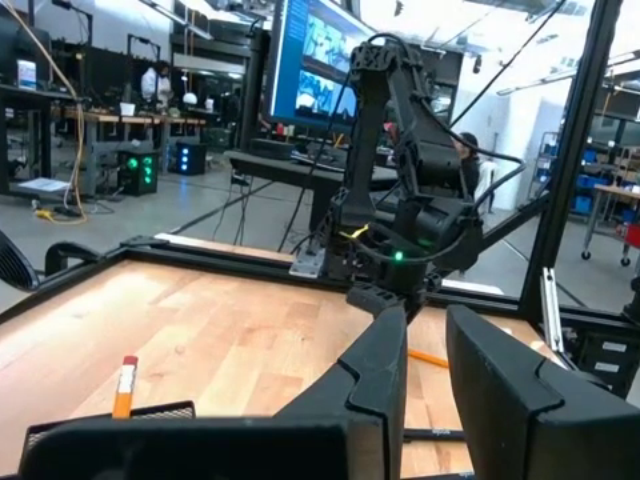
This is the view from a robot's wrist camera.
Q: How far is the orange pencil at (122, 407) laterally from where the fingertips are, in inches?
A: left by 5.8
Q: How far forward is the orange pencil at (122, 407), measured from the fingertips along where the gripper points, in inches? Just the number.
A: 3.3
Q: Before grasping, in my camera's picture, do I need to go up or down to point straight at the orange pencil at (122, 407)?
A: down
